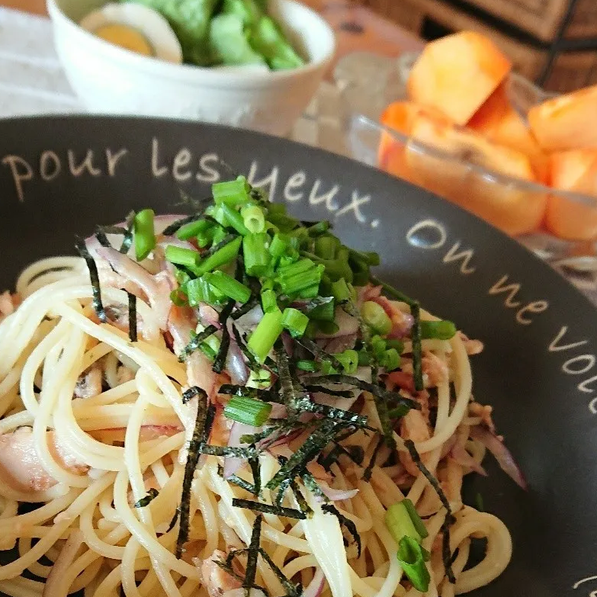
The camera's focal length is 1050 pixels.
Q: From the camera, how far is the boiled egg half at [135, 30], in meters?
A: 0.420
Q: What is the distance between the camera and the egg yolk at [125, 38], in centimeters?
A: 41.7
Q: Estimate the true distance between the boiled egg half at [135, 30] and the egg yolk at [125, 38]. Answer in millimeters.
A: 6
